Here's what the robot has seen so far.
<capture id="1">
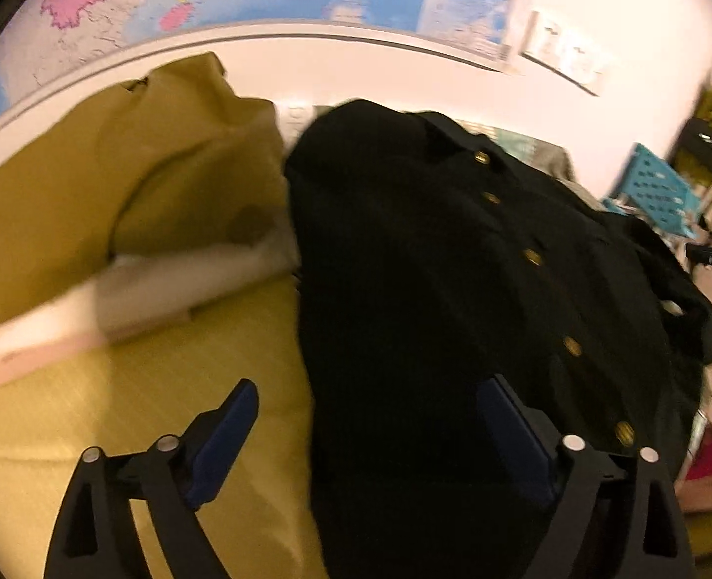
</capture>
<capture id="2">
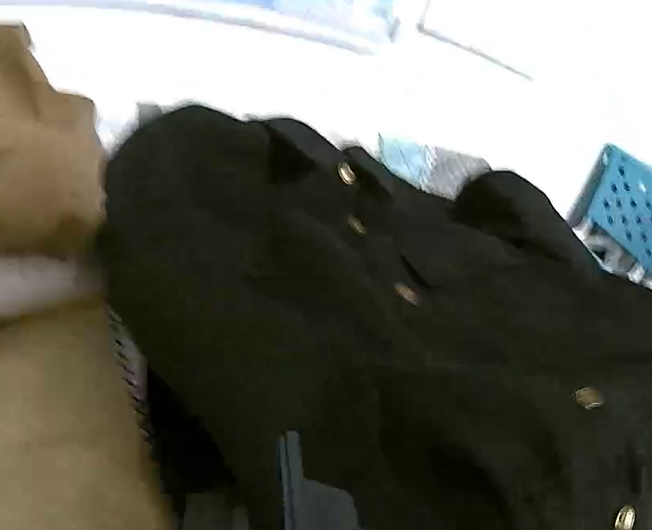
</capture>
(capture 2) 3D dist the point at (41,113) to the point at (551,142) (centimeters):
77.6
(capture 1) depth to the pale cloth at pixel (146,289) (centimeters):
14.3
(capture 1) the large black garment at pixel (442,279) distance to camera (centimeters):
19.5
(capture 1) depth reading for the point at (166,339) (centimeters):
16.4
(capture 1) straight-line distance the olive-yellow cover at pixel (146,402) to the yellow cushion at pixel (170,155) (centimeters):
14.0
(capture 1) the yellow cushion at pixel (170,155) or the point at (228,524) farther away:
yellow cushion at pixel (170,155)
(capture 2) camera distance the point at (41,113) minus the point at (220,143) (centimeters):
-10.2
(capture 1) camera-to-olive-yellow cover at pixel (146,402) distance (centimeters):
13.7
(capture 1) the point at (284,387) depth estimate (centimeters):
16.1
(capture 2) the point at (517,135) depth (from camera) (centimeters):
71.9
